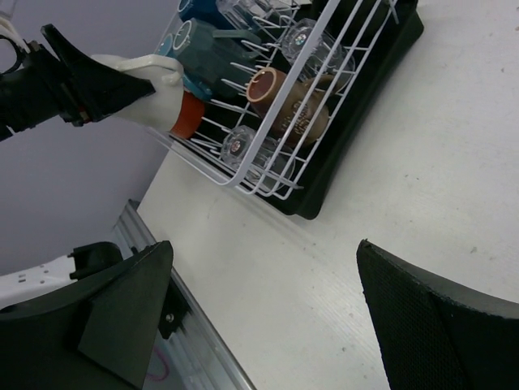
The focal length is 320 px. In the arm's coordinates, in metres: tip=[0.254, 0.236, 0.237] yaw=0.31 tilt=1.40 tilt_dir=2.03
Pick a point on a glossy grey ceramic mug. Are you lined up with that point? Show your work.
Glossy grey ceramic mug: at (206, 50)
Going straight down, the gripper lands at: (420, 298)
Gap right in the image ≈ -0.175 m
Gap up in the image ≈ 0.344 m
Image right, in the arm's axes = (cos(yaw), sin(yaw)) = (cos(0.31), sin(0.31)) = (0.952, 0.305)
Image up, in the arm's axes = (-sin(yaw), cos(yaw)) = (-0.305, 0.952)
Move = gap right × image right + gap up × image up = -0.175 × (0.952, 0.305) + 0.344 × (-0.305, 0.952) = (-0.272, 0.274) m
Goal = tip + move = (0.254, 0.236) + (-0.272, 0.274) = (-0.018, 0.510) m
Distance to move = √((-0.272)² + 0.274²) = 0.386 m
Lined up (within 0.02 m)? 0.386 ≥ 0.02, so no
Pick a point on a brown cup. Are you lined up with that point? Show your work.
Brown cup: at (265, 83)
Going straight down, the gripper lands at: (420, 298)
Gap right in the image ≈ -0.064 m
Gap up in the image ≈ 0.203 m
Image right, in the arm's axes = (cos(yaw), sin(yaw)) = (cos(0.31), sin(0.31)) = (0.952, 0.305)
Image up, in the arm's axes = (-sin(yaw), cos(yaw)) = (-0.305, 0.952)
Move = gap right × image right + gap up × image up = -0.064 × (0.952, 0.305) + 0.203 × (-0.305, 0.952) = (-0.123, 0.174) m
Goal = tip + move = (0.254, 0.236) + (-0.123, 0.174) = (0.131, 0.410) m
Distance to move = √((-0.123)² + 0.174²) = 0.213 m
Lined up (within 0.02 m)? 0.213 ≥ 0.02, so no
